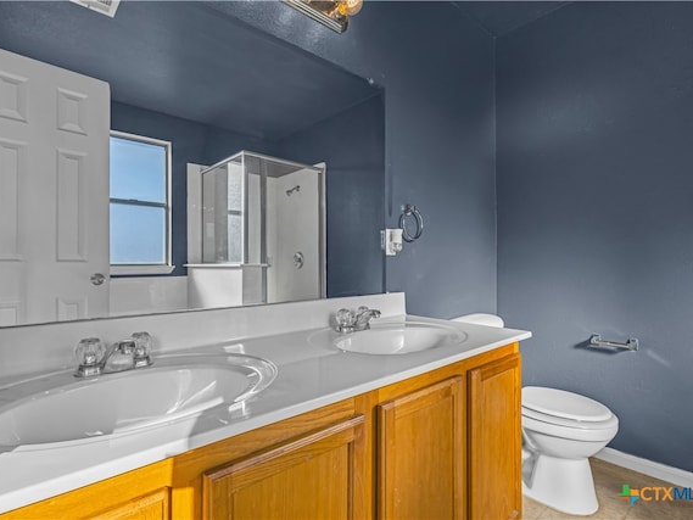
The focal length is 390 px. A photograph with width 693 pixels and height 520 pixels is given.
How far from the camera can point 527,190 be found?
96.7 inches

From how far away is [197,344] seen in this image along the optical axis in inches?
46.1

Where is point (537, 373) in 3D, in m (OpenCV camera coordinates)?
(1.17, 0.70, 2.45)

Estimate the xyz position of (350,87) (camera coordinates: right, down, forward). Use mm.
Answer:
(14, -760, 1720)

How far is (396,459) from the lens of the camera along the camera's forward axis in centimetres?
100

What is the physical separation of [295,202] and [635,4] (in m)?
2.08

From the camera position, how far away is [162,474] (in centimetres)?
59

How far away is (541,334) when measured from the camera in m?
2.42

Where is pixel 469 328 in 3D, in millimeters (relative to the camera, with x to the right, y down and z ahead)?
(480, 268, 1553)

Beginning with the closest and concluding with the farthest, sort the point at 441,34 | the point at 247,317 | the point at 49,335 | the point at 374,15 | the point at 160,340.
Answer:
the point at 49,335 < the point at 160,340 < the point at 247,317 < the point at 374,15 < the point at 441,34

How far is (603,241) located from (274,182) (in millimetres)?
1811

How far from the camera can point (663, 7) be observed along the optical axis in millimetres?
1982

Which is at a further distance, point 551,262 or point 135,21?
point 551,262

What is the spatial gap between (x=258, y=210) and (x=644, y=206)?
194 centimetres

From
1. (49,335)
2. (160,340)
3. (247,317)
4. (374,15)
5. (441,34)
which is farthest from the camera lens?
(441,34)

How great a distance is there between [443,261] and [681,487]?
151 cm

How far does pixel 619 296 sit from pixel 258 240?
6.25 ft

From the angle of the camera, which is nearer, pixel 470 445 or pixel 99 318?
pixel 99 318

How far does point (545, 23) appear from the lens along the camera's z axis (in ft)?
7.84

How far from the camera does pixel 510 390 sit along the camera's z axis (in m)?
1.45

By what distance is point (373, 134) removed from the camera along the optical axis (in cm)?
181

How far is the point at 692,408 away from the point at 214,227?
230cm

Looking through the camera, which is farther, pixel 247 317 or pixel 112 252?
pixel 247 317
